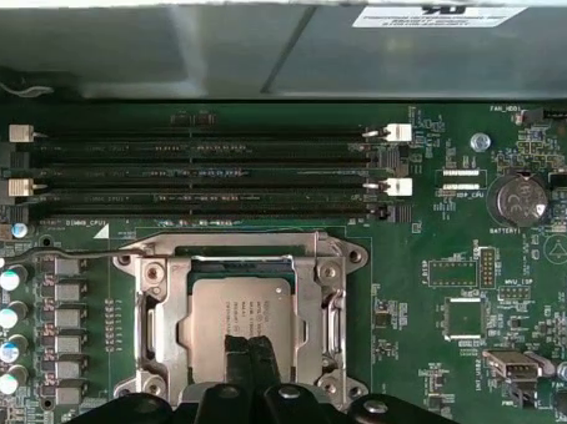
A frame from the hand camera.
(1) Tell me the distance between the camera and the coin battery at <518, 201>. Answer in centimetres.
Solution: 19.6
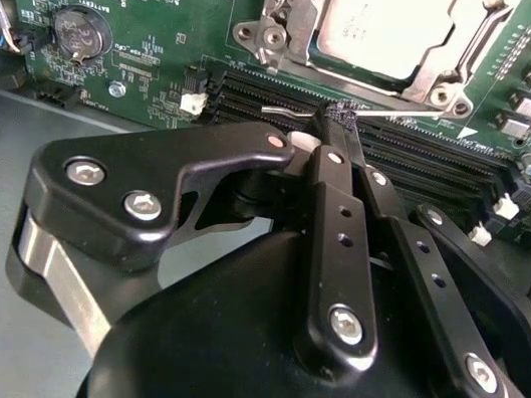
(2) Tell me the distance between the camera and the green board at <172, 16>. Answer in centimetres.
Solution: 15.9
